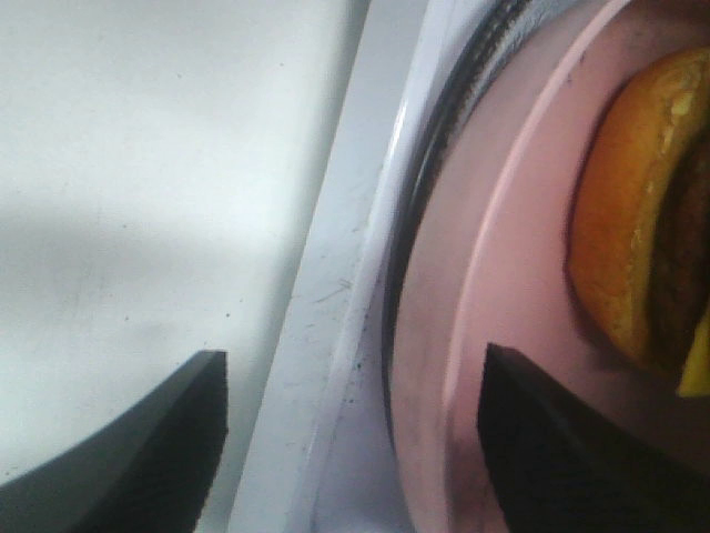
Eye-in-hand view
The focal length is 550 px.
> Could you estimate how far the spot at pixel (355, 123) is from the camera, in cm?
Approximately 15.5 cm.
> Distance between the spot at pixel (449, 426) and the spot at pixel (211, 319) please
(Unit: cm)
Approximately 8.9 cm.
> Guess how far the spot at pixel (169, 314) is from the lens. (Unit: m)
Approximately 0.165 m.
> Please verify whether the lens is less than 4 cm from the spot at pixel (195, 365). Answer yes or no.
No.
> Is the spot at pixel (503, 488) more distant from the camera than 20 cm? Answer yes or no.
No.
